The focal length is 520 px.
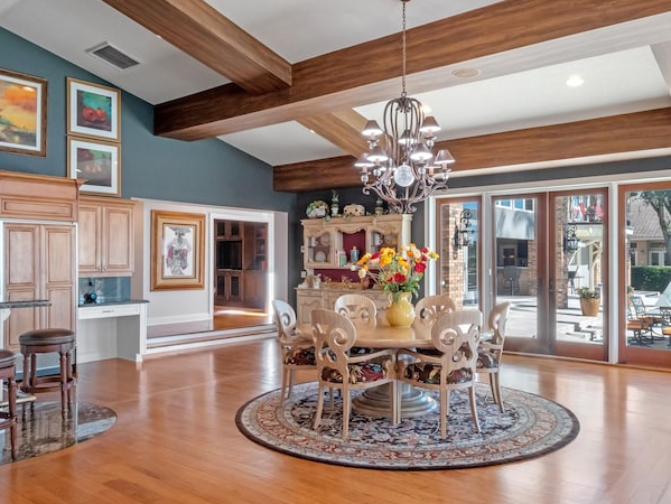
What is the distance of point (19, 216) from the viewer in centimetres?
553

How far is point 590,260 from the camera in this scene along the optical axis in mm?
6693

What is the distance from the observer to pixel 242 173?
8365mm

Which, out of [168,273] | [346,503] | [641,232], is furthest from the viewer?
[168,273]

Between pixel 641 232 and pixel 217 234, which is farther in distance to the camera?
pixel 217 234

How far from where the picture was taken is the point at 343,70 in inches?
188

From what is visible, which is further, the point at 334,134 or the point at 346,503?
the point at 334,134

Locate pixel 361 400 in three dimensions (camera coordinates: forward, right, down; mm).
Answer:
(4580, 228, 1310)

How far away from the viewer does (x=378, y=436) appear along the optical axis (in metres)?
3.87

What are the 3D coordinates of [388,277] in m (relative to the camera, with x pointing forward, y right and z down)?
(4.56, 0.46, 0.22)

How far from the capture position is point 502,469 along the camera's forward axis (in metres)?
3.26

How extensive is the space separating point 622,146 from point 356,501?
4912 millimetres

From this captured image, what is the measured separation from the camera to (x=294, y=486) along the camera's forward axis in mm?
3048

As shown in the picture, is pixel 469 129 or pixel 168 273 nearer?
pixel 469 129

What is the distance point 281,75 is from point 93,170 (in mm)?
2972

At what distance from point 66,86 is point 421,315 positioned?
502 centimetres

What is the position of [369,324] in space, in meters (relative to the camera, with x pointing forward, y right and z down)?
(4.75, 0.31, 0.66)

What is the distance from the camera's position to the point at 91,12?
5.21m

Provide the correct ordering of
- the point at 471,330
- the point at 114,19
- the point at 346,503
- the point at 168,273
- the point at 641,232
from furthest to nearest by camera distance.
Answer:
the point at 168,273, the point at 641,232, the point at 114,19, the point at 471,330, the point at 346,503

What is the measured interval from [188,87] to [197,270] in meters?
4.98

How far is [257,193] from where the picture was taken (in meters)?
8.62

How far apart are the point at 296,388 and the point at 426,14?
373cm

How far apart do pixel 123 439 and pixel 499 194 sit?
5640mm
